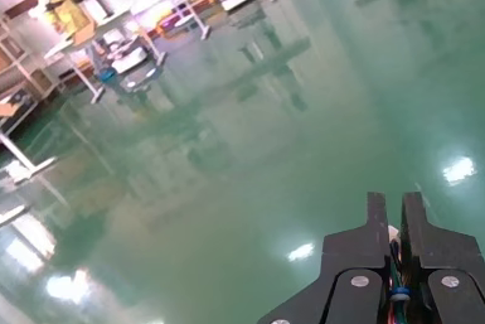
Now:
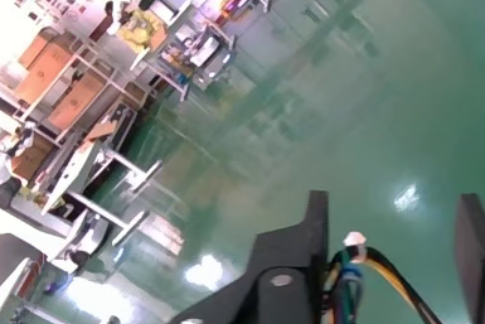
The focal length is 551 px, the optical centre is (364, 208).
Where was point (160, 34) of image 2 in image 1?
[88, 31]
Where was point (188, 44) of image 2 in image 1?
[114, 48]
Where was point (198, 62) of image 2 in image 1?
[119, 68]
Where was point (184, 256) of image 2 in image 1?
[54, 264]
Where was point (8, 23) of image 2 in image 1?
out of view
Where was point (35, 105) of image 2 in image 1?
out of view
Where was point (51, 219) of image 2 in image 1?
out of view
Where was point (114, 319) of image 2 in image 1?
out of view
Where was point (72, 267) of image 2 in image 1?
out of view
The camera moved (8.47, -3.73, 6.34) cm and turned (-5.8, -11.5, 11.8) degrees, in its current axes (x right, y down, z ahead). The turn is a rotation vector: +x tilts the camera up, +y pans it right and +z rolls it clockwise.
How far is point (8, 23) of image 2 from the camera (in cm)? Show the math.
Same point in image 1: out of view, so can't triangulate
Depth by eye ~ 531.1 cm
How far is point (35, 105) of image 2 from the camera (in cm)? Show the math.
Same point in image 1: out of view, so can't triangulate
Depth by eye ~ 543.2 cm
